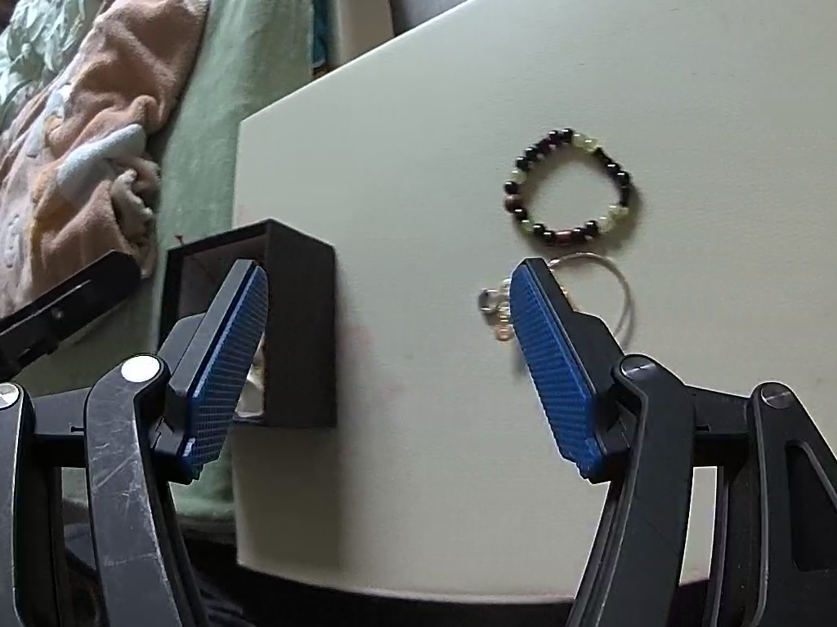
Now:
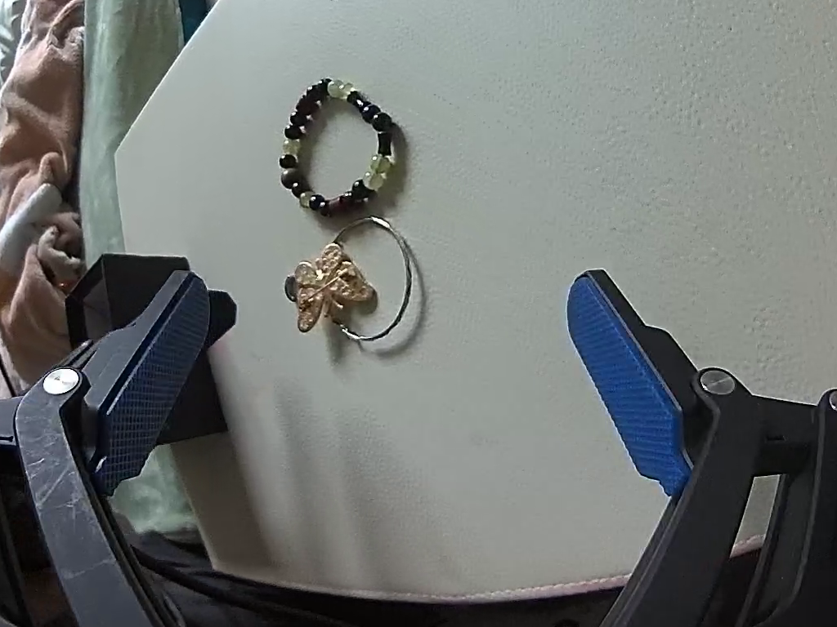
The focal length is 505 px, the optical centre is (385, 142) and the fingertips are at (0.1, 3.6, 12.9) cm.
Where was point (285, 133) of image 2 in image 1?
[516, 164]
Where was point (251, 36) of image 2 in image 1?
[475, 66]
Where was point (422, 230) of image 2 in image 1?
[643, 275]
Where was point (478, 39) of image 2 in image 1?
[713, 139]
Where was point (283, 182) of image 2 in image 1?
[505, 205]
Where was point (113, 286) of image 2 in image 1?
[274, 255]
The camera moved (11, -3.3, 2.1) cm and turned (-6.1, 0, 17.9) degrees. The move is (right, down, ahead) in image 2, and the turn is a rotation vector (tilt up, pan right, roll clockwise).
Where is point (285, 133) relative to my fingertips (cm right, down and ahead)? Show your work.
Same point in image 1: (516, 164)
Lens distortion: small
Without the rotation = (516, 164) rotated by (6.1, 0, -17.9) degrees = (509, 69)
Disparity in x = 509 − 285 = 224 px
Pixels from centre = 509 − 385 = 124 px
Depth = (focal length × move right − pixels from centre × move ahead) ÷ disparity = (505 × 11 − 124 × 2.1) ÷ 224 = (5555 − 260.4) ÷ 224 = 5294.6 ÷ 224 = 23.6 cm
Right of the camera = (x − centre x) × depth ÷ focal length = (285 − 385) × 23.6 ÷ 505 = -4.7 cm
Down from the camera = (y − centre y) × depth ÷ focal length = (133 − 142) × 23.6 ÷ 505 = -0.4 cm
From the fingertips = (right, down, depth) − fingertips = (-4.7, -0.4, 23.6) − (0.1, 3.6, 12.9) = (-4.8, -4.0, 10.7) cm
Between the fingers? no
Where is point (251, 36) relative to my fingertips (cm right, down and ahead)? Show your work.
Same point in image 1: (475, 66)
Lens distortion: small
Without the rotation = (475, 66) rotated by (6.1, 0, -17.9) degrees = (440, -14)
Disparity in x = 440 − 251 = 189 px
Pixels from centre = 440 − 385 = 55 px
Depth = (focal length × move right − pixels from centre × move ahead) ÷ disparity = (505 × 11 − 55 × 2.1) ÷ 189 = (5555 − 115.5) ÷ 189 = 5439.5 ÷ 189 = 28.8 cm
Right of the camera ≈ -8.0 cm
Down from the camera ≈ -6.3 cm
From the fingertips = (right, down, depth) − fingertips = (-8.0, -6.3, 28.8) − (0.1, 3.6, 12.9) = (-8.1, -9.9, 15.9) cm
Between the fingers? no
